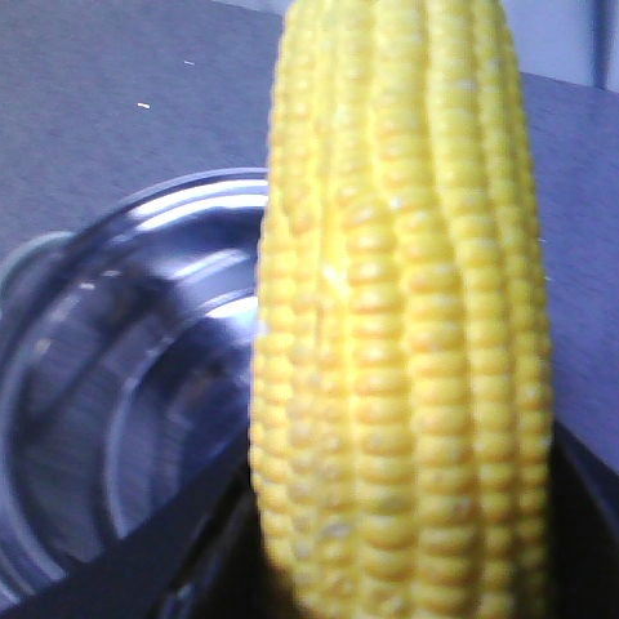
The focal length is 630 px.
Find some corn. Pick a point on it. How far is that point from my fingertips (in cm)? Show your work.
Where the fingertips would meet: pixel (402, 468), depth ≈ 11.7 cm
Corn: pixel (400, 412), depth ≈ 8.2 cm
Ahead = object depth − fingertip depth = 8.2 − 11.7 = -3.5 cm
Right of the fingertips ≈ -0.1 cm
Down from the fingertips ≈ -1.7 cm
Straight-line distance = √(ahead² + right² + down²) = √((-3.5)² + (-0.1)² + (-1.7)²) = 3.9 cm
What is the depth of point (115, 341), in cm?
37.9
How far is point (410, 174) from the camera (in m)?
0.087
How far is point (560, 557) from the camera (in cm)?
7.1
